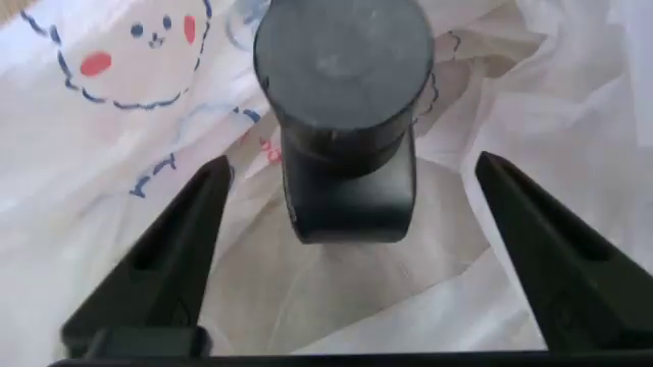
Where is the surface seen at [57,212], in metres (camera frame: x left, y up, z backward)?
(0.099, -0.011, -0.123)

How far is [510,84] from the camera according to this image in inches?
6.30

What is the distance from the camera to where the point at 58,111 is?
0.107 meters

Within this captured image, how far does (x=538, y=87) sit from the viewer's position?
152mm

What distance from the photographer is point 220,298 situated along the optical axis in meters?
0.165

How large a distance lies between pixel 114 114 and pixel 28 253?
2.47 inches

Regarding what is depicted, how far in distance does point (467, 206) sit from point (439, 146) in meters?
0.034

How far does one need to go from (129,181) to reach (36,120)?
0.040 meters

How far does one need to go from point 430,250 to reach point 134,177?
13.9 centimetres

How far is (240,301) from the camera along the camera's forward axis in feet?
0.543

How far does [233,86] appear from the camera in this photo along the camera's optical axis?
14.8cm

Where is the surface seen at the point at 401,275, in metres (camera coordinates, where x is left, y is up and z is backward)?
(-0.038, -0.046, -0.165)

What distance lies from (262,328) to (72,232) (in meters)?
0.093

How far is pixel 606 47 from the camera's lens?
0.123m

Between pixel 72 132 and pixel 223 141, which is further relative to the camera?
pixel 223 141

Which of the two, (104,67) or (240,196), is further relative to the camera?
(240,196)

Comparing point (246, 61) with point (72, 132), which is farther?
point (246, 61)

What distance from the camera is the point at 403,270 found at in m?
0.165

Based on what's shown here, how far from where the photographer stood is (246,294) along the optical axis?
0.167 m

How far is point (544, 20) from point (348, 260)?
0.461 feet

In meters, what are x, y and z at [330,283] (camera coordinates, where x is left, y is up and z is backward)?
(-0.003, -0.051, -0.167)
